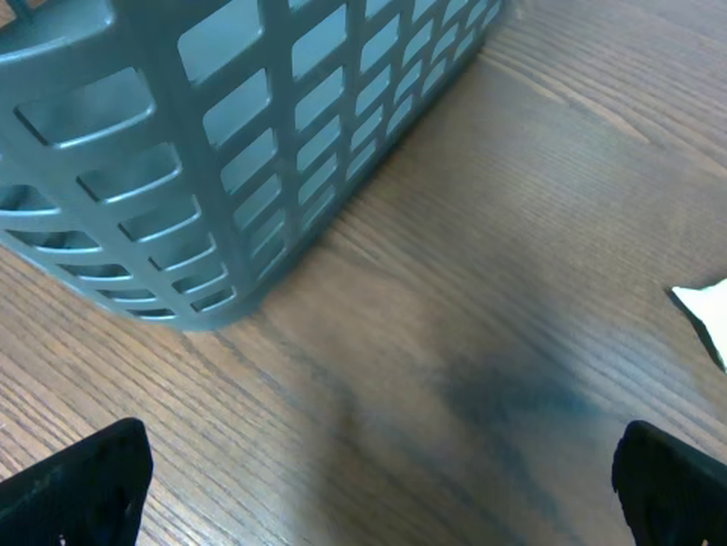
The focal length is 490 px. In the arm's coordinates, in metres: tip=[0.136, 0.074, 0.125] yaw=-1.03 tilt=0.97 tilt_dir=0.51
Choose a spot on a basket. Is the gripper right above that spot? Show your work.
Basket: pixel (149, 135)
Where the gripper would land: (360, 505)
Offset right in the picture: about -0.055 m
Offset up in the picture: about 0.066 m
Picture right, in the arm's axes = (cos(yaw), sin(yaw)) = (cos(-1.03), sin(-1.03)) = (0.515, -0.857)
Picture up, in the arm's axes = (-sin(yaw), cos(yaw)) = (0.857, 0.515)
Move = offset right * picture right + offset up * picture up = -0.055 * (0.515, -0.857) + 0.066 * (0.857, 0.515) = (0.028, 0.081) m
New position = tip + move = (0.136, 0.074) + (0.028, 0.081) = (0.164, 0.155) m
Distance to move = sqrt(0.028^2 + 0.081^2) = 0.086 m
Lined up (within 0.02 m)? 0.086 >= 0.02, so no
